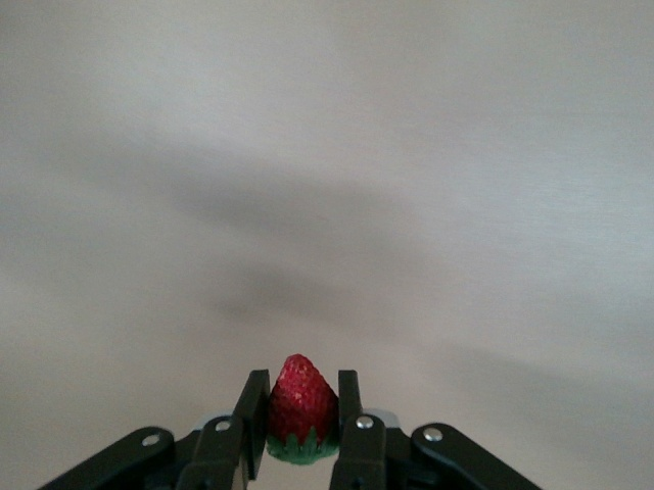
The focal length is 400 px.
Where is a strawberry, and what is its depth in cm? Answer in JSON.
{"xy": [302, 405], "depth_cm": 13.3}
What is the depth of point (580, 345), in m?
0.263
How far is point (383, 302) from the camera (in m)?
0.283
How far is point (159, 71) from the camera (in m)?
0.294
